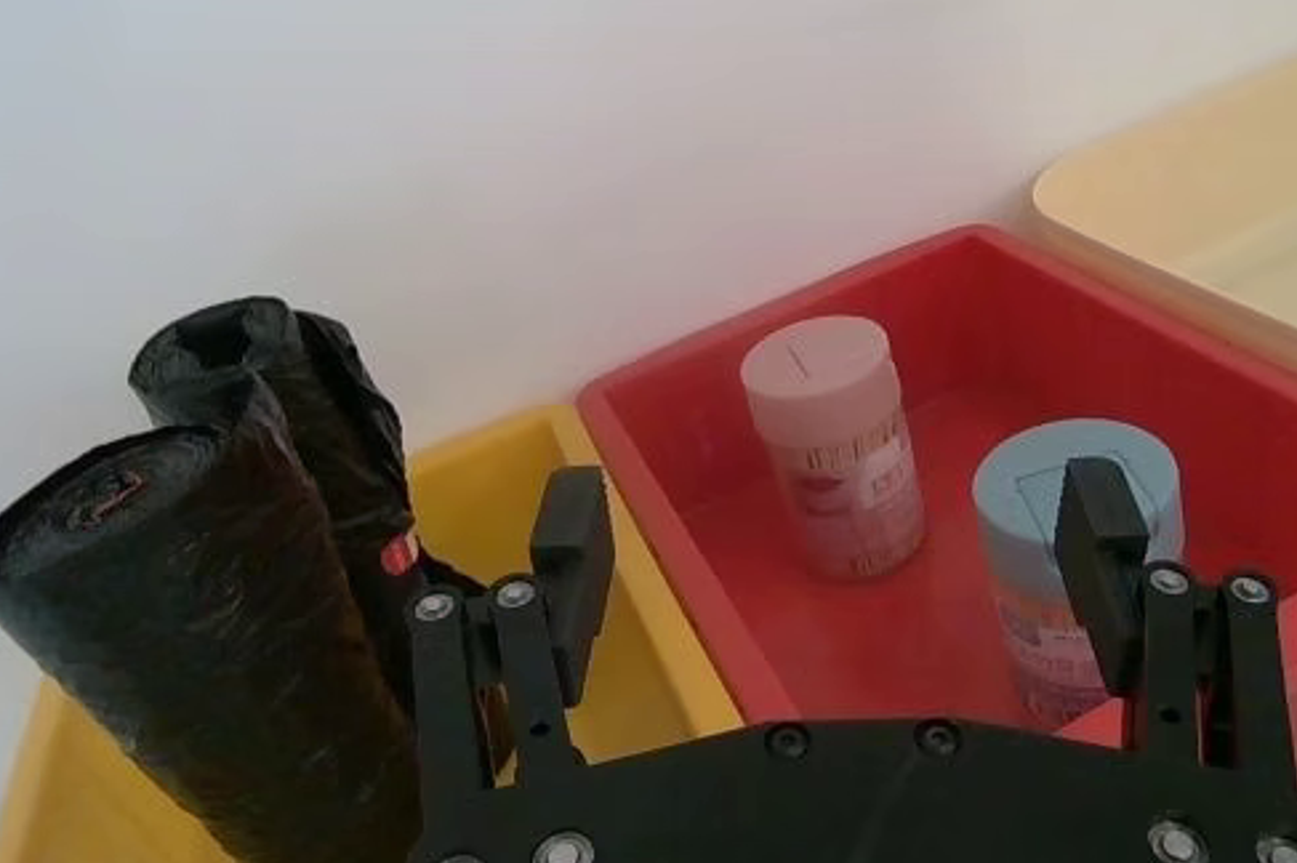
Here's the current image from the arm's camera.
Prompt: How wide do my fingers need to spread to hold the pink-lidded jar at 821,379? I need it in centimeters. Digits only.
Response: 4.6

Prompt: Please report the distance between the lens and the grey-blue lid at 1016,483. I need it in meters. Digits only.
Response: 0.266

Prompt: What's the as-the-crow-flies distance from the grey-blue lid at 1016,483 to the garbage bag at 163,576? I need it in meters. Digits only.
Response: 0.186

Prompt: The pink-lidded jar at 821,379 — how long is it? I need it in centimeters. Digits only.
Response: 9.3

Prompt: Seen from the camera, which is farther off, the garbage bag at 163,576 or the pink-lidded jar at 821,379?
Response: pink-lidded jar

